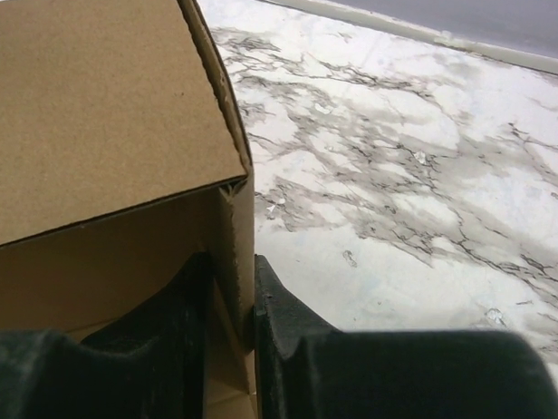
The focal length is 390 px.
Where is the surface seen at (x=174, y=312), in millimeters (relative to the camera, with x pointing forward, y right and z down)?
(87, -24, 23)

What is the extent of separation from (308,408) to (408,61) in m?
0.380

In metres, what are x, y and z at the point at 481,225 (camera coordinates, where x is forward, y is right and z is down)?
(0.265, 0.130, 0.010)

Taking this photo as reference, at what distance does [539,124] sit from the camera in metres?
0.320

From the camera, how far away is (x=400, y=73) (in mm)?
355

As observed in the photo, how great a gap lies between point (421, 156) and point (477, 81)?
0.109 metres

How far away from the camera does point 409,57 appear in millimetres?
369

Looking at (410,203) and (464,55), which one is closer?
(410,203)

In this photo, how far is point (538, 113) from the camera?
0.328 metres

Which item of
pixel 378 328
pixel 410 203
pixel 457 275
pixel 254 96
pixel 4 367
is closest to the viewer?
pixel 4 367

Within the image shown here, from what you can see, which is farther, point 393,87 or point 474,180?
point 393,87

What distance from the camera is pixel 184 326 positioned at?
82mm

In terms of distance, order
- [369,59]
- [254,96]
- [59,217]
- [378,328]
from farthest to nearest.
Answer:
1. [369,59]
2. [254,96]
3. [378,328]
4. [59,217]

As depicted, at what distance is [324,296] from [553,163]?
0.200 meters

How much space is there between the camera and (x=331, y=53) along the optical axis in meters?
0.372

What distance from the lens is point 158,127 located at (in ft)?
0.245

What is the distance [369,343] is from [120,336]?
0.056 meters

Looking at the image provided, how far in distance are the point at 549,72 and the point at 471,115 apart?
3.87 inches

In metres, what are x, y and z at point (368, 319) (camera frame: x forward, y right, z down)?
(0.227, 0.050, 0.062)

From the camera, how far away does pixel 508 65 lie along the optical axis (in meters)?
0.363

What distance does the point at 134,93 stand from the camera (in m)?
0.077

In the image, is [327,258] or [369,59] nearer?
[327,258]

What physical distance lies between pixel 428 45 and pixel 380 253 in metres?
0.234
